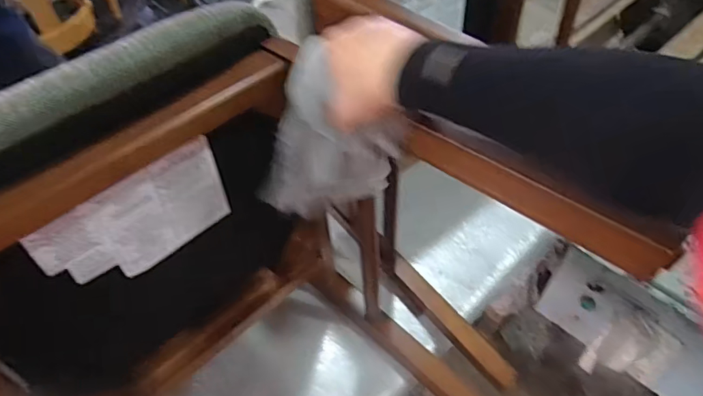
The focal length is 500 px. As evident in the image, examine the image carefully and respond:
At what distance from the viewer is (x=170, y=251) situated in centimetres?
58.8

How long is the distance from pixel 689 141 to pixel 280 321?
695 mm

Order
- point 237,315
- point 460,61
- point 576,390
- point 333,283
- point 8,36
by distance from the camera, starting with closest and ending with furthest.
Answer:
point 460,61 < point 237,315 < point 333,283 < point 8,36 < point 576,390

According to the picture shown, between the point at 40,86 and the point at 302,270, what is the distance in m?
0.43

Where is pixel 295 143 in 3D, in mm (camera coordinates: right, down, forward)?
(-56, -55, 498)

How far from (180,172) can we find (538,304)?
1098 mm

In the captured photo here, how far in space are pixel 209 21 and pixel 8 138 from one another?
0.656ft

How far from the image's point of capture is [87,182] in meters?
0.41

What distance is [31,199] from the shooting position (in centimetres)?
38.6

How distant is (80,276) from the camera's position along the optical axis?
0.51m

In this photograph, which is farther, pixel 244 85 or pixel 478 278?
pixel 478 278

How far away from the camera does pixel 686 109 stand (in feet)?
0.91

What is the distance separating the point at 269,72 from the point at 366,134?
0.12 metres

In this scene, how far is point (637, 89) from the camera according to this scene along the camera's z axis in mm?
292

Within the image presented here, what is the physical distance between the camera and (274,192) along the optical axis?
1.830 feet

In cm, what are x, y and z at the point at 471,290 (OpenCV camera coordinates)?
(21.3, 16.3, 87.5)

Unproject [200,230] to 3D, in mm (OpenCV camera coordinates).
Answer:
(-184, 40, 604)

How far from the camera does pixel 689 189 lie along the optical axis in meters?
0.29

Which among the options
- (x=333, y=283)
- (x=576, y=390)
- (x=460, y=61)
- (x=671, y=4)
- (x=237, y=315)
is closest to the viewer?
(x=460, y=61)

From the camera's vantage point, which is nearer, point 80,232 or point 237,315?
point 80,232

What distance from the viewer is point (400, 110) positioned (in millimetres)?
386

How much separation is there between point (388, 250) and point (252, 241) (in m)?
0.23

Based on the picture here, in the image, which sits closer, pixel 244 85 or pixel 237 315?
pixel 244 85
